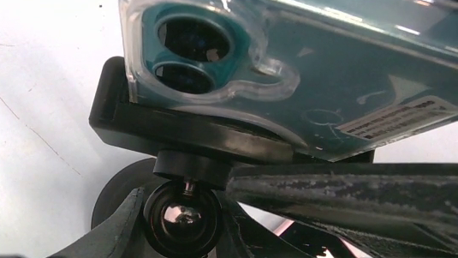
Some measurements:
(1) Hey, is the cradle at (167, 124) more than 9 centimetres away from the gripper's fingertips if you measure in a straight line?
(A) Yes (B) No
Solution: (B)
(2) Looking at the picture, is the ball joint at (182, 219) down or up from the cradle at (167, 124)? Just say which.
(A) down (B) up
Solution: (A)
